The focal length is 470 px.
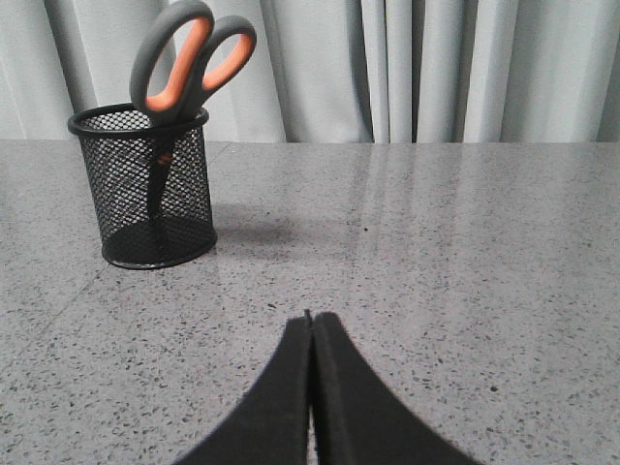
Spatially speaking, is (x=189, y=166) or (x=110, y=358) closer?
(x=110, y=358)

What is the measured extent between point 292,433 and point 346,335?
0.113 ft

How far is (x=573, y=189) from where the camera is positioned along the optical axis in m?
0.44

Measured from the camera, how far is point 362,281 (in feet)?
1.00

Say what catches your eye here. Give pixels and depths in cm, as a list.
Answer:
- scissors (185,61): 25.9 cm
- bucket (145,187): 30.7 cm

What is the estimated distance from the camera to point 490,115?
602 mm

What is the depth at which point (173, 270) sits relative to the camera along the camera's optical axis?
0.32 metres

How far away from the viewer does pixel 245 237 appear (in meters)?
0.37

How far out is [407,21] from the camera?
1.856ft

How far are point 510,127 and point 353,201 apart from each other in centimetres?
31.8

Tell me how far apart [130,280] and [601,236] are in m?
0.34

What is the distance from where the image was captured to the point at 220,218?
1.320 feet

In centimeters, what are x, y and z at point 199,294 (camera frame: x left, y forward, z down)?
(7.1, 29.6, 4.5)

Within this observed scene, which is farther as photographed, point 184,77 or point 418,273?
point 418,273

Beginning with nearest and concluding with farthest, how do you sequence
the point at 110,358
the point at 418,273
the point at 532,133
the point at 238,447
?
1. the point at 238,447
2. the point at 110,358
3. the point at 418,273
4. the point at 532,133

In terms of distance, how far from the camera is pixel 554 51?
23.08 inches

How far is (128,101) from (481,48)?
1.488 feet

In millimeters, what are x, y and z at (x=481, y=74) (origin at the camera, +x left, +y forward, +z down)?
(-205, 583, -181)
